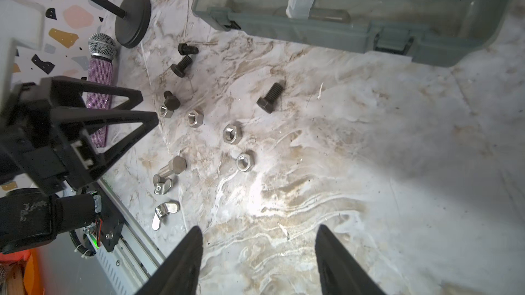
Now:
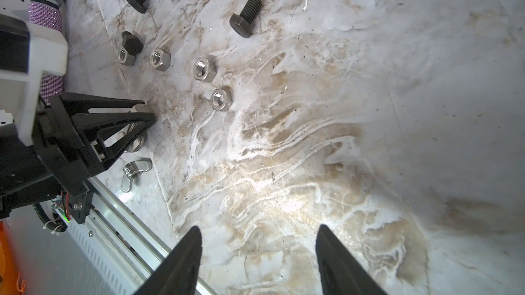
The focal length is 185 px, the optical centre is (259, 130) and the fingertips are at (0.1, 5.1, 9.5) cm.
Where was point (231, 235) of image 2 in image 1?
[247, 285]
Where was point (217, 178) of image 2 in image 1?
[237, 229]
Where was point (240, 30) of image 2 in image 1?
[264, 109]
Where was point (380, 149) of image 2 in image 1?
[381, 227]
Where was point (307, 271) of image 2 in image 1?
out of view
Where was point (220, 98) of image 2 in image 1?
[244, 160]
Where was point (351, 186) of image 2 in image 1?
[357, 256]
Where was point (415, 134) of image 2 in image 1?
[411, 218]
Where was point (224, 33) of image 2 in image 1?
[250, 105]
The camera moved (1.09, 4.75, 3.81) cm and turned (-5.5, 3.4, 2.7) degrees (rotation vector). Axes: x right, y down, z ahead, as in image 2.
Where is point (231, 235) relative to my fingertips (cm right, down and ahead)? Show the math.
In image 1: (247, 285)
Lens distortion: small, but non-square pixels can throw off triangulation
Estimated depth ≈ 20.4 cm
Right of the camera ≈ -3.1 cm
Down from the camera ≈ 10.9 cm
From the fingertips = (right, down, depth) − fingertips = (-3.1, 10.9, 20.4) − (0.1, 5.1, 9.5) = (-3.2, 5.8, 10.9) cm
Is that point where the fingertips would close? no
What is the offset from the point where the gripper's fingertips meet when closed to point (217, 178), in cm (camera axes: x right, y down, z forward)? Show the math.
In image 1: (237, 229)
Lens distortion: small, but non-square pixels can throw off triangulation
Estimated depth ≈ 21.2 cm
Right of the camera ≈ -4.8 cm
Down from the camera ≈ 5.2 cm
From the fingertips = (right, down, depth) − fingertips = (-4.8, 5.2, 21.2) − (0.1, 5.1, 9.5) = (-4.9, 0.1, 11.7) cm
Is that point where the fingertips would close? no
